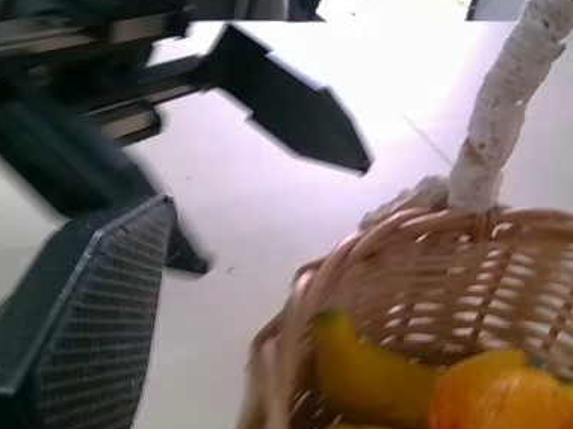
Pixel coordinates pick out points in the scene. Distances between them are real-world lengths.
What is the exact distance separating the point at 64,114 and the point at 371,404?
157mm

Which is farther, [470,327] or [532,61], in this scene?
[470,327]

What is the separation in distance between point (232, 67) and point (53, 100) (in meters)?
0.07

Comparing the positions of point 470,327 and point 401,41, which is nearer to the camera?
point 470,327

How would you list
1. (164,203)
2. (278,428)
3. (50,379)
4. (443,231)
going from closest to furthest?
1. (50,379)
2. (164,203)
3. (278,428)
4. (443,231)

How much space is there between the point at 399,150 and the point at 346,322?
28.0 cm

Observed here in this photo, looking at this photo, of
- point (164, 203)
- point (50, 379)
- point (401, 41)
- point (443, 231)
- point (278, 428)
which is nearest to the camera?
point (50, 379)

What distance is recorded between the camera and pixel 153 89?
0.655ft

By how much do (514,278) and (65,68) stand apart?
0.648 ft

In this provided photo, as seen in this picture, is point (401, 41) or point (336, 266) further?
point (401, 41)

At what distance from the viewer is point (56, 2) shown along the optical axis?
16.9cm

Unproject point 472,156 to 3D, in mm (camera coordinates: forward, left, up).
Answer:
(217, -69, 22)

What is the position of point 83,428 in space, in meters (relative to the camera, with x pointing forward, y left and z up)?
(0.068, 0.022, -0.024)

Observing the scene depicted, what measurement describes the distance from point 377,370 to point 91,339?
18.1cm

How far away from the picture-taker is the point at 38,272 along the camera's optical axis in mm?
71

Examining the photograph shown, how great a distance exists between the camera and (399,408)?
0.776ft

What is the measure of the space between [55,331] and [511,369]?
0.21 m

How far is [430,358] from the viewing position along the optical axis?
0.906 ft

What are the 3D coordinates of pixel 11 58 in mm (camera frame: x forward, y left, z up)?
(152, 69, 40)

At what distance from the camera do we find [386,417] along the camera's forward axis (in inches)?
9.30

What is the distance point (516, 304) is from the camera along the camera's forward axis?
0.870ft

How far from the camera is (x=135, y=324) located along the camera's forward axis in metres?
0.08

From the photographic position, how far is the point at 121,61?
0.19 meters
